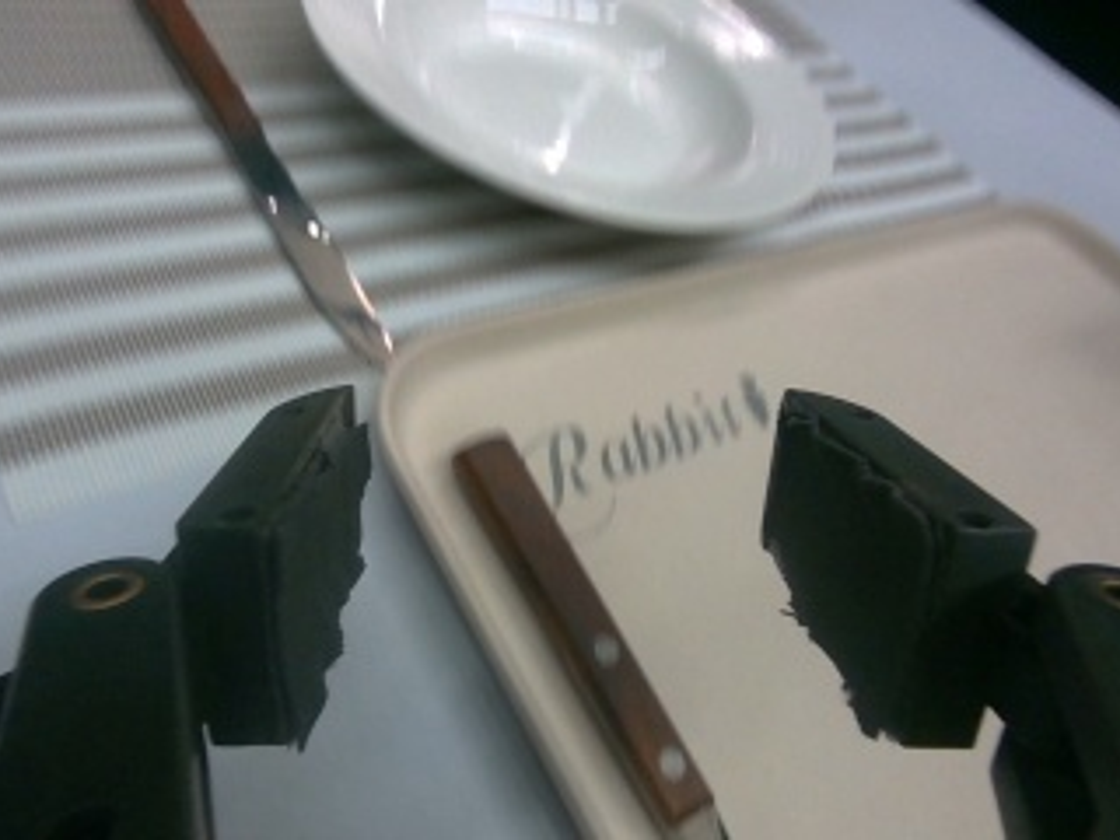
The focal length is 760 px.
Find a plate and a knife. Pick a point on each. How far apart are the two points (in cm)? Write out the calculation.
Plate: at (628, 110), depth ≈ 32.8 cm
Knife: at (495, 477), depth ≈ 19.7 cm
Gap across the image ≈ 16.0 cm
Depth gap = 32.8 − 19.7 = 13.1 cm
Straight-line distance = √(gap across the image² + depth gap²) = √(16.0² + 13.1²) = 20.7 cm
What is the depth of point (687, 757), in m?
0.169
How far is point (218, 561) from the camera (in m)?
0.069
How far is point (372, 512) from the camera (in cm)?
19.0
